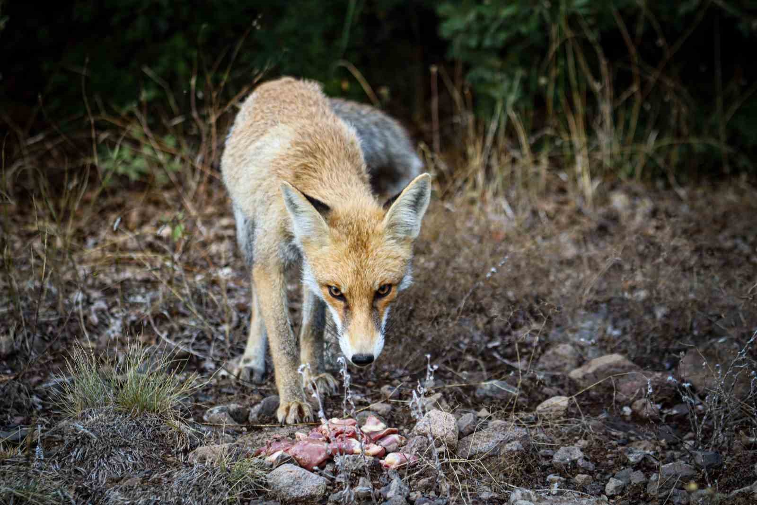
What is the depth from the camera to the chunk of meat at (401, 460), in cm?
325.2
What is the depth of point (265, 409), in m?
3.965
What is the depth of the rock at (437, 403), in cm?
384.8
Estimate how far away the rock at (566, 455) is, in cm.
345.7
